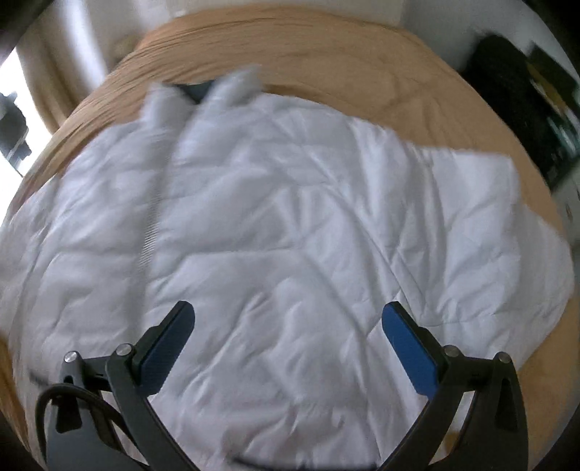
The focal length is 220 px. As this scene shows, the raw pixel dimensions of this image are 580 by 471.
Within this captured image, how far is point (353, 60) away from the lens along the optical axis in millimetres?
210

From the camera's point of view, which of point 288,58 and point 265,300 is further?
point 288,58

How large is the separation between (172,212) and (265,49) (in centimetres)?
25.1

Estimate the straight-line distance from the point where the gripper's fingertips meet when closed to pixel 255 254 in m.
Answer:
0.041

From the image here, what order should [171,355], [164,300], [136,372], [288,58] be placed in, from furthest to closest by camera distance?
[288,58], [164,300], [171,355], [136,372]

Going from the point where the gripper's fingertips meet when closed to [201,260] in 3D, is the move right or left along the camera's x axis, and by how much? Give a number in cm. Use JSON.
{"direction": "left", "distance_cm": 6.3}

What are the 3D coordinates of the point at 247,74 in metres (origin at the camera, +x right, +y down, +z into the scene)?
(-0.044, -0.173, 0.185)

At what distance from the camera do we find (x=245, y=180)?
166 millimetres

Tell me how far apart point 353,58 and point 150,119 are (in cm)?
26.4

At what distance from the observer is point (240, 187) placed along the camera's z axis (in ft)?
0.539

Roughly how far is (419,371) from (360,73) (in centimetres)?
27.4

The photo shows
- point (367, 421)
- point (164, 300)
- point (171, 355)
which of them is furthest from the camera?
point (164, 300)

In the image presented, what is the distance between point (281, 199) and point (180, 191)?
3.35 inches

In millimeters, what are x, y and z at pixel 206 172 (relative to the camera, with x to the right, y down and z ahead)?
(-68, -54, 169)

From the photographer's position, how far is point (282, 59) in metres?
0.206

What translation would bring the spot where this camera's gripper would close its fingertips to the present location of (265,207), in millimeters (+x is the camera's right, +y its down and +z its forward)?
(-18, -59, 30)

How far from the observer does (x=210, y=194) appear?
163 mm

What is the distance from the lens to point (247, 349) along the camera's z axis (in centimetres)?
12.5

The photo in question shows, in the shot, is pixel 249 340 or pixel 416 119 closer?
pixel 249 340

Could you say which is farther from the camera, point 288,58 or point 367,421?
point 288,58

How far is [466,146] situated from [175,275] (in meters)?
0.279

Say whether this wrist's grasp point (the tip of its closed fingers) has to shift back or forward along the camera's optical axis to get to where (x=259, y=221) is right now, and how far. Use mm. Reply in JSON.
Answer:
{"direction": "forward", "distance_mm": 27}

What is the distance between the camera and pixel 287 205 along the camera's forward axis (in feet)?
0.521

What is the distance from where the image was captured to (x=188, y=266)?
14.6cm

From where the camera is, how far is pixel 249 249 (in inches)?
5.96

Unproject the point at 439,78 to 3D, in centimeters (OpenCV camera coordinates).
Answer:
(24.6, -26.2, 22.8)

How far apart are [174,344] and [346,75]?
27.2 cm
